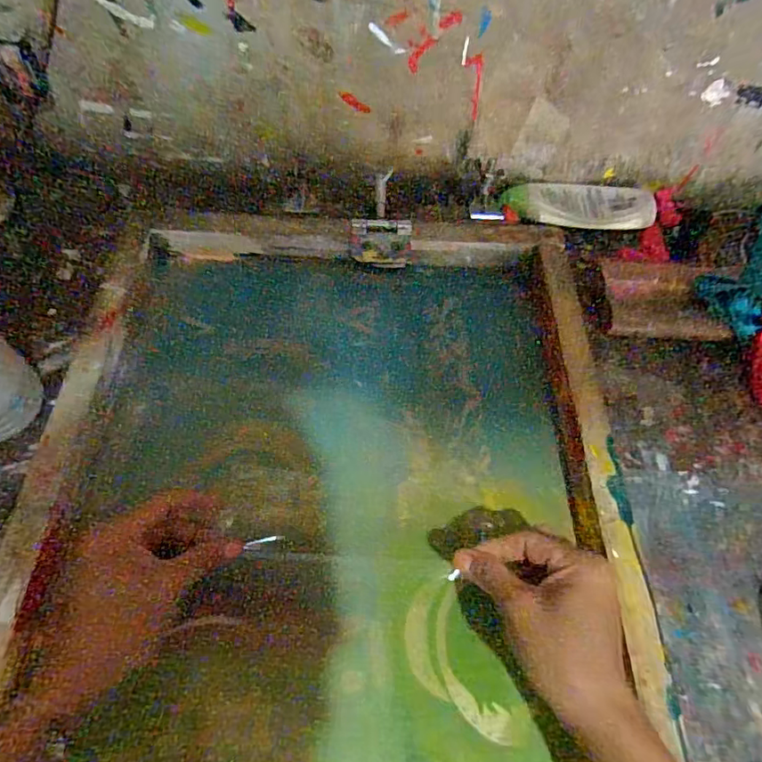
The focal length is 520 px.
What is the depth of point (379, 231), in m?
0.53
